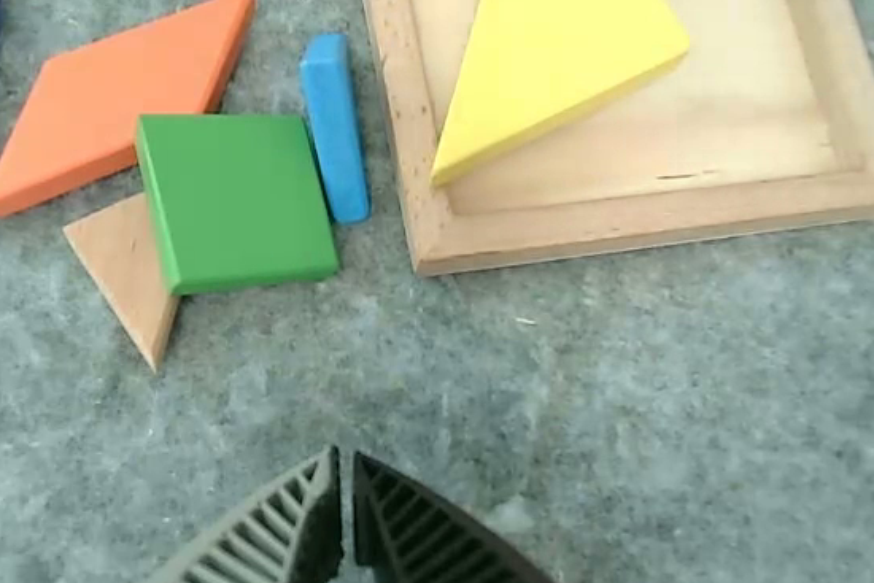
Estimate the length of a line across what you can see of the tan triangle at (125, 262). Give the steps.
Real size ≈ 3.3 cm
Edges: (102, 210), (164, 349)
Apparent size = √((164 - 102)² + (349 - 210)²) = 152 px
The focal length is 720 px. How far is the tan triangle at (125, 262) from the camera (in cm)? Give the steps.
Depth = focal length × real size / apparent size = 720 × 3.3 / 152 = 15.6 cm
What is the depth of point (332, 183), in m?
0.158
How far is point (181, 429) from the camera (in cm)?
15.3
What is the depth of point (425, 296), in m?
0.163
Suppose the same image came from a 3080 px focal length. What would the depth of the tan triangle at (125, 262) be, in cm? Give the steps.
Depth = focal length × real size / apparent size = 3080 × 3.3 / 152 = 66.9 cm
